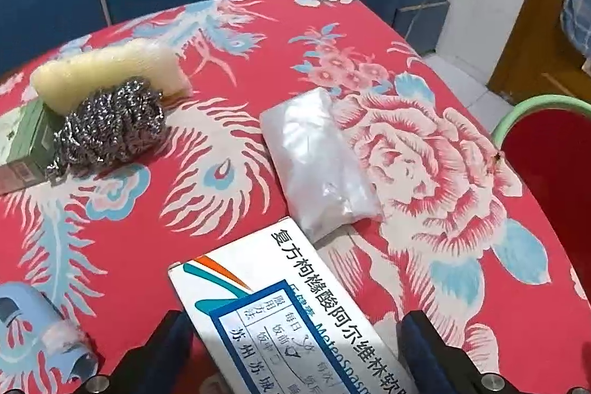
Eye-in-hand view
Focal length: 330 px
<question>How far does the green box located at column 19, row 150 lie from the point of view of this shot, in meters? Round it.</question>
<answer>About 0.13 m.</answer>
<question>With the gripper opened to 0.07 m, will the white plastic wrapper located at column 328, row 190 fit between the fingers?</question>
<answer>Yep.</answer>
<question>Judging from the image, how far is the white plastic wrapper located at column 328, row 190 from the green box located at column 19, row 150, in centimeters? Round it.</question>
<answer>About 17 cm.</answer>
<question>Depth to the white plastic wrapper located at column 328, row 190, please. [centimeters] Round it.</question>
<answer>About 13 cm.</answer>
